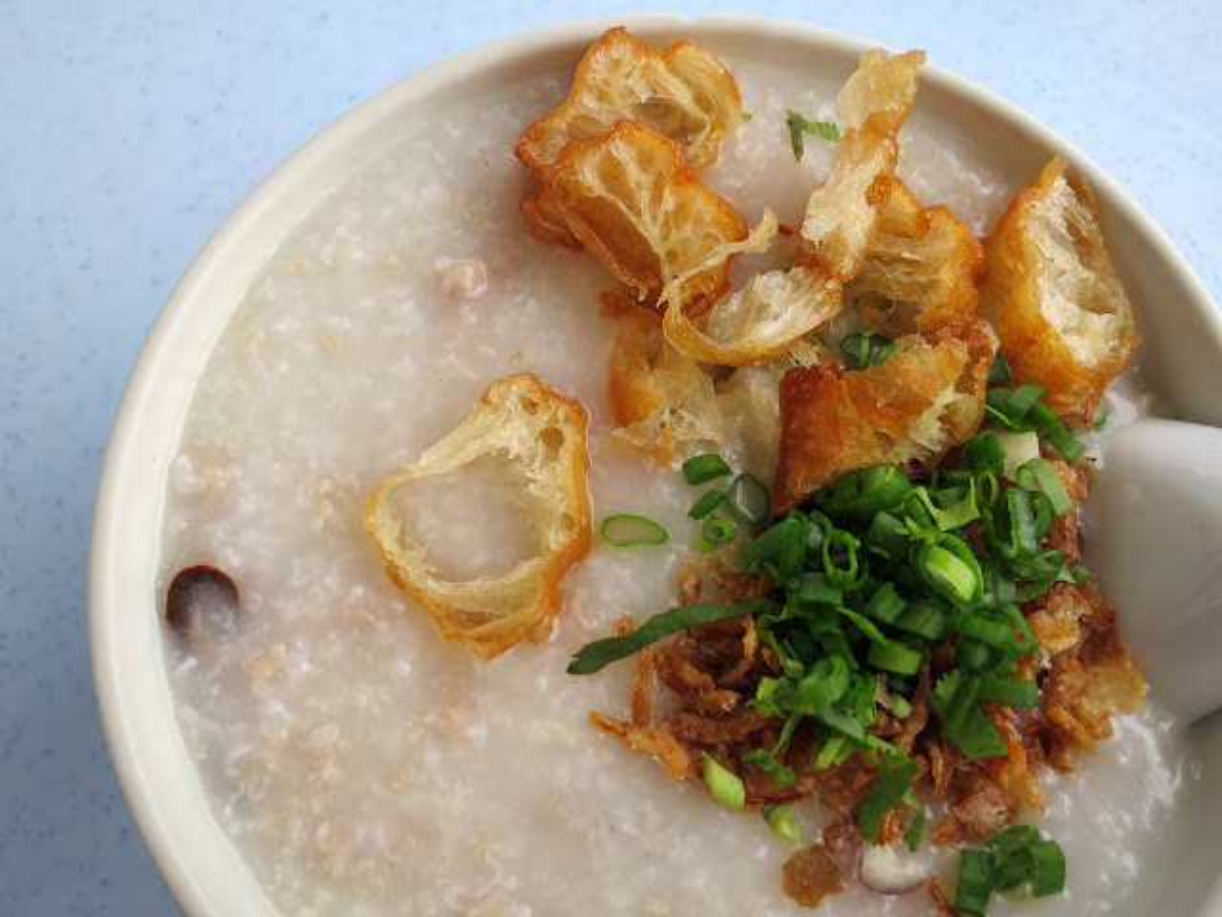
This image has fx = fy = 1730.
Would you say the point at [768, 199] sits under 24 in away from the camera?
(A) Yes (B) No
(A)
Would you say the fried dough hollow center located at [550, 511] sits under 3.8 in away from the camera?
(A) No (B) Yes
(A)
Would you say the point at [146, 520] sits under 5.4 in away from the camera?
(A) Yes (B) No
(B)
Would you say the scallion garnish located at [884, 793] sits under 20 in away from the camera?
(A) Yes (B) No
(A)
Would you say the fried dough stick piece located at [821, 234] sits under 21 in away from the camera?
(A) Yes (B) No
(A)
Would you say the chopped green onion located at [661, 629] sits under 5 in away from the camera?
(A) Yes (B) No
(B)
